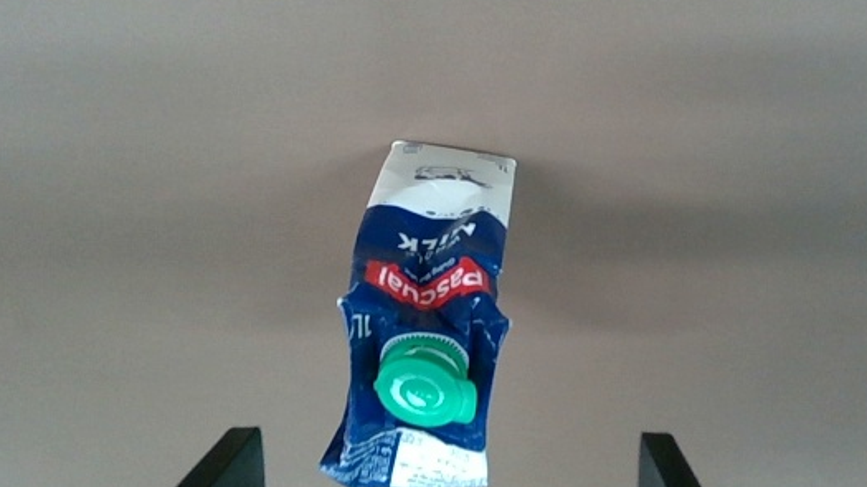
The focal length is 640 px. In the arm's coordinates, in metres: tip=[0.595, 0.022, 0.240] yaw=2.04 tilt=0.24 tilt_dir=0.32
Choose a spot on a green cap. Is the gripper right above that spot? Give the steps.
Green cap: pixel (423, 387)
Going straight down, the gripper lands at: (472, 330)
Error right in the image ≈ -0.015 m
Error up in the image ≈ -0.014 m
Image right, in the arm's axes = (cos(yaw), sin(yaw)) = (cos(2.04), sin(2.04)) = (-0.452, 0.892)
Image up, in the arm's axes = (-sin(yaw), cos(yaw)) = (-0.892, -0.452)
Move = error right · image right + error up · image up = -0.015 · (-0.452, 0.892) + (-0.014) · (-0.892, -0.452) = (0.019, -0.007) m
Target = tip + move = (0.595, 0.022) + (0.019, -0.007) = (0.614, 0.015) m
Distance to move = √(0.019² + (-0.007)²) = 0.02025 m
Lined up (within 0.02 m)? 0.02025 ≥ 0.02, so no
